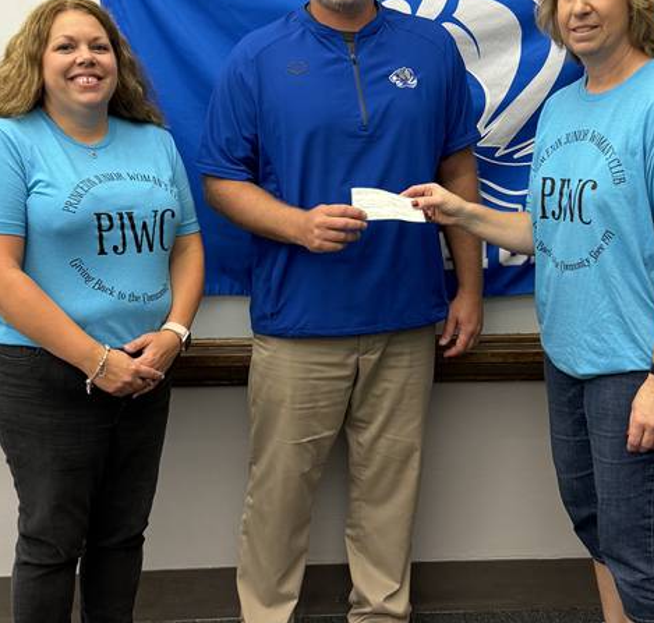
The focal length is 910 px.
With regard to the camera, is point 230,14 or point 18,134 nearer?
point 18,134

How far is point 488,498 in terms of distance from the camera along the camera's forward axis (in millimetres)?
2566

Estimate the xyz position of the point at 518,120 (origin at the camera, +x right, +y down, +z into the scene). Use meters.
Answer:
(0.48, -0.48, 2.28)

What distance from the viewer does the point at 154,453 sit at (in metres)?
2.04

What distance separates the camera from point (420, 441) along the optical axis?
2.24m

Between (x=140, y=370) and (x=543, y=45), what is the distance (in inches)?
49.8

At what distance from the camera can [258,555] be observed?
2.23 m

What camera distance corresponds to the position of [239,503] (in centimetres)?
254

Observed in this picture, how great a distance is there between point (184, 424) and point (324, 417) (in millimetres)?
503

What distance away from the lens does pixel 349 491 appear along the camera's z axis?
7.96ft

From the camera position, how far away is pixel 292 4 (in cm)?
220

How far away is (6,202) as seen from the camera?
5.67ft

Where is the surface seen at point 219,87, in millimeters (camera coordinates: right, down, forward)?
(-240, -502, 2034)

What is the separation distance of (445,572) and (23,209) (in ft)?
5.07

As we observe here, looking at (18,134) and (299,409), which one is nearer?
(18,134)

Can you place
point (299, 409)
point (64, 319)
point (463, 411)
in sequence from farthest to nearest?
point (463, 411) → point (299, 409) → point (64, 319)

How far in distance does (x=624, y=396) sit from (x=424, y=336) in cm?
54

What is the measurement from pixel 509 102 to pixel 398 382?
0.76 meters

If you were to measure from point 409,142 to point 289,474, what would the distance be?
819 mm

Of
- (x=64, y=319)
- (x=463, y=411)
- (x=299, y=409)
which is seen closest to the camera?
(x=64, y=319)

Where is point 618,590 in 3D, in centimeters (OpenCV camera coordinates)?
(64, 61, 199)

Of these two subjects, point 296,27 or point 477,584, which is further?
point 477,584

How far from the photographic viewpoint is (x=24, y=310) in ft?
5.68
